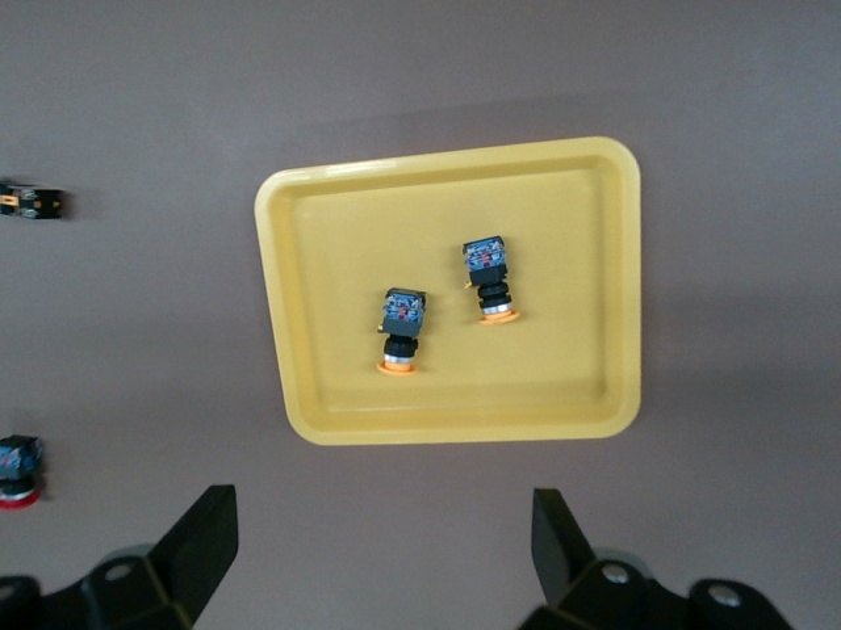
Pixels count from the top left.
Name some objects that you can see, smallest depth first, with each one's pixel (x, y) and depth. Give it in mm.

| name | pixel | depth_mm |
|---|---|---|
| small blue black toy | [485, 259] | 441 |
| small blue black toy | [404, 310] | 467 |
| yellow plastic tray | [333, 239] | 485 |

